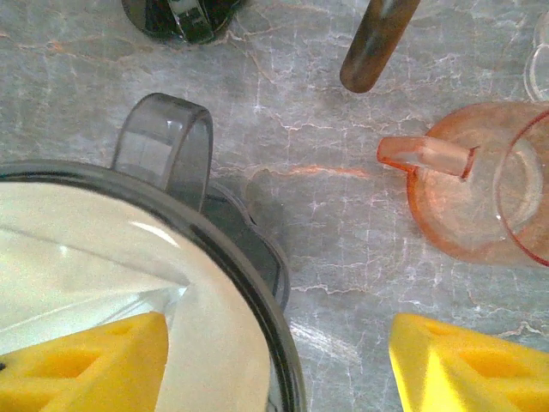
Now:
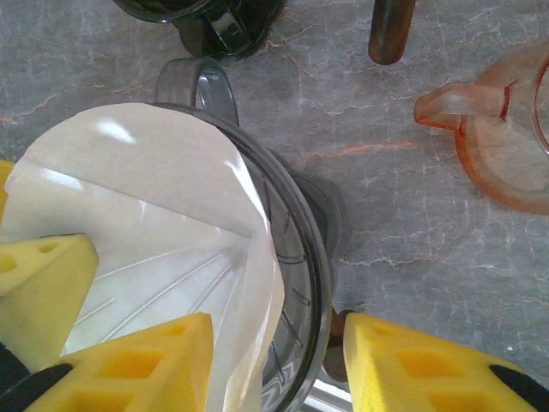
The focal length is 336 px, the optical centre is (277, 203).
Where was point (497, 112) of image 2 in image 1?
[460, 172]
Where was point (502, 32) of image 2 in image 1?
[461, 80]
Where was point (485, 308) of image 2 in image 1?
hidden
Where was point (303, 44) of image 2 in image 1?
[267, 44]
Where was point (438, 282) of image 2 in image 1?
[369, 314]
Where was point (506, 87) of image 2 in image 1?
[471, 150]
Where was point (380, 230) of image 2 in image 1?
[321, 257]
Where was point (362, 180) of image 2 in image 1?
[310, 204]
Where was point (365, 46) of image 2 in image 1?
[334, 64]
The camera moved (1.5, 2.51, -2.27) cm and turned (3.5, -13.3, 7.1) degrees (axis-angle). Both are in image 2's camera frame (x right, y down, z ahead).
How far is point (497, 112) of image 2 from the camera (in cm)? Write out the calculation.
Match in image 1: (460, 172)
Lens distortion: small
With the camera's turn undone = (460, 172) rotated by (-3.5, 13.3, -7.1) degrees = (571, 157)
Parallax in x = 571 - 497 = 74 px
Pixels from centre = 571 - 277 = 294 px
Depth = (focal length * move right - pixels from centre * move ahead) / parallax = (336 * 1.5 - 294 * (-2.27)) / 74 = (504 - (-667.38)) / 74 = 1171.38 / 74 = 15.8 cm
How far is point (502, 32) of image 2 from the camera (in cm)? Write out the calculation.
Match in image 1: (461, 80)
Lens distortion: small
With the camera's turn undone = (461, 80) rotated by (-3.5, 13.3, -7.1) degrees = (553, 54)
Parallax in x = 553 - 502 = 51 px
Pixels from centre = 553 - 277 = 276 px
Depth = (focal length * move right - pixels from centre * move ahead) / parallax = (336 * 1.5 - 276 * (-2.27)) / 51 = (504 - (-626.52)) / 51 = 1130.52 / 51 = 22.2 cm
